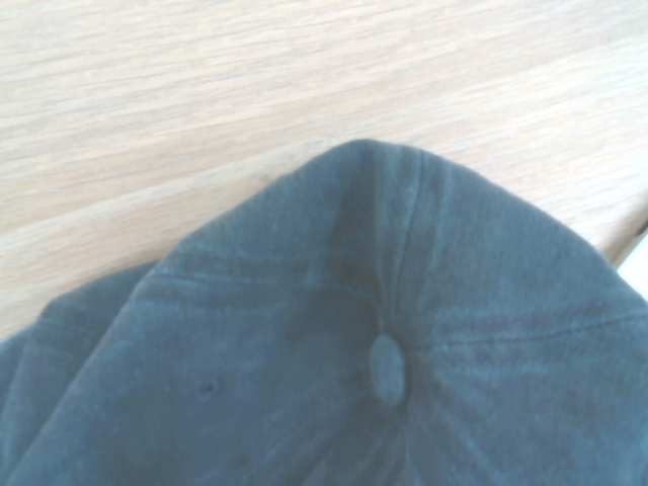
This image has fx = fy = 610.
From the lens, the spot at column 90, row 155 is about 0.19 m away.
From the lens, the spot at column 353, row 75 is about 0.20 m away.
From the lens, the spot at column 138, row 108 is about 0.20 m away.
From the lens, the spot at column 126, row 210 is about 0.19 m away.
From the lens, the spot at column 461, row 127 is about 0.21 m away.
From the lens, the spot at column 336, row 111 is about 0.20 m away.
